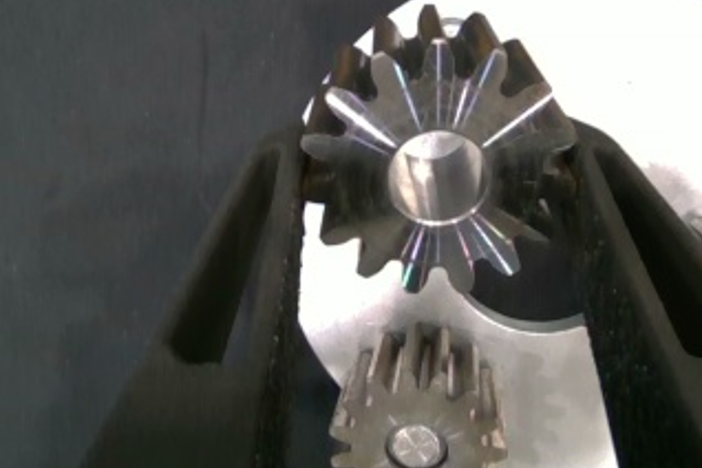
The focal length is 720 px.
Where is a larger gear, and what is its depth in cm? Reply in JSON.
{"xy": [453, 122], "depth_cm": 10.4}
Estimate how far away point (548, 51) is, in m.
0.172
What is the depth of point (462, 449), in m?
0.173
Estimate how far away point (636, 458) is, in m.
0.086
